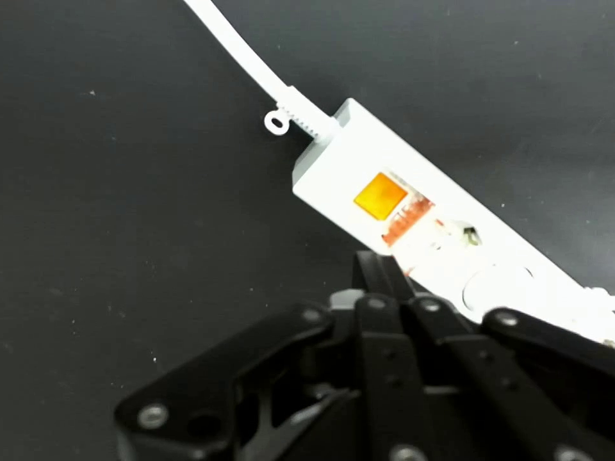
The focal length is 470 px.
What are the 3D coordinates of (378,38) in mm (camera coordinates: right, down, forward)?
(35, -96, 237)

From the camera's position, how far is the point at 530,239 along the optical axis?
0.29m

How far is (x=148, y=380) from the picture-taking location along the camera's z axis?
362 mm

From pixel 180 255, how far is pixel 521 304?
0.683 ft

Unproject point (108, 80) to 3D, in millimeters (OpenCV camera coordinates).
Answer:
(-107, -81, 249)

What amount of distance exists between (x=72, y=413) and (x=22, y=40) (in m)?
0.29

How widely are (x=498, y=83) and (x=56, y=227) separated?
0.27m

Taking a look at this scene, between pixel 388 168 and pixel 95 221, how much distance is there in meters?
0.18

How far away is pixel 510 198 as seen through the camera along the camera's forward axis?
0.915 feet

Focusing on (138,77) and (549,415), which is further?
(138,77)

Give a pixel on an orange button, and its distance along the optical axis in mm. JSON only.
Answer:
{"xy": [380, 195], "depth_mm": 240}

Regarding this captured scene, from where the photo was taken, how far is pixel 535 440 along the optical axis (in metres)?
0.07

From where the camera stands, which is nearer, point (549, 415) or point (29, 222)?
point (549, 415)

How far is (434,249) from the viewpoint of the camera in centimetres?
25.2

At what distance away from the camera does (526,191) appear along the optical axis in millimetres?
277

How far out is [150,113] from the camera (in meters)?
0.26

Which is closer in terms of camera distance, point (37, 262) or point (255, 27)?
point (255, 27)

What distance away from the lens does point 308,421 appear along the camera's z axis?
93 millimetres
